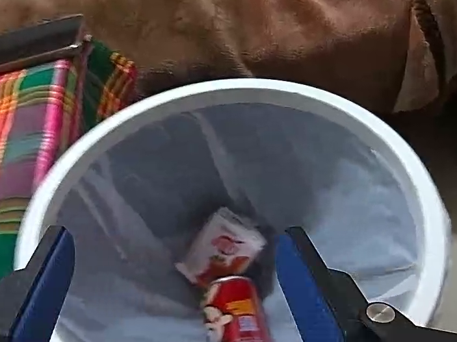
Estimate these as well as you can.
Can you estimate how wide the red-and-white carton actually is? Round it. Tell me briefly. Answer: Around 5cm across.
Please tell me the depth of the white trash bin as seen from the camera. Round it. Tell me briefly. Answer: Approximately 20cm.
Who is nearer to the camera, the red-and-white carton or the red can? Tell me briefly. Answer: The red can, I think.
